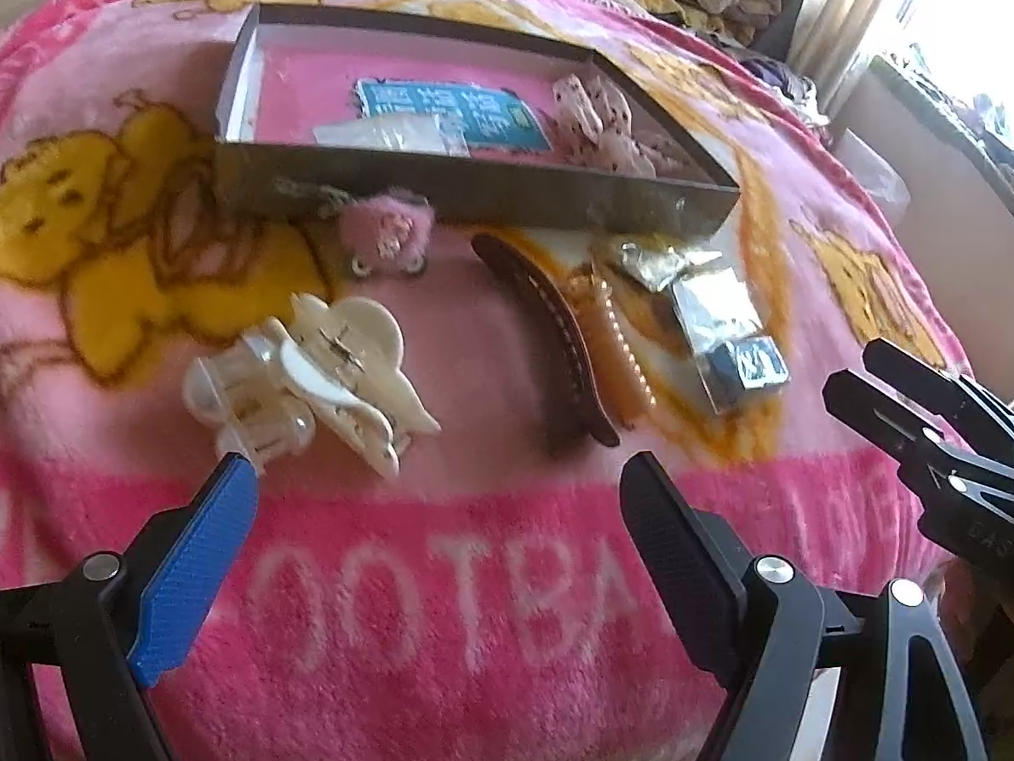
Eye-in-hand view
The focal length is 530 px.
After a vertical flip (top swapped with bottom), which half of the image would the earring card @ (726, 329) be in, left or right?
right
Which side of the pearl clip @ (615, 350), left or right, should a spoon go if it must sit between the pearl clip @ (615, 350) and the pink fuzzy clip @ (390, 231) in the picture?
left
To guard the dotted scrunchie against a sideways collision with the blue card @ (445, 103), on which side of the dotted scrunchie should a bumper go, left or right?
left
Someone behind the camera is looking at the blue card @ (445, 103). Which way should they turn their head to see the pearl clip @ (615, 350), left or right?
right
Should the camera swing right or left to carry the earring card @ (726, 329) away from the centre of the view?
left
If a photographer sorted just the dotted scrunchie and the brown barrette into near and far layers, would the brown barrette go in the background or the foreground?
the foreground
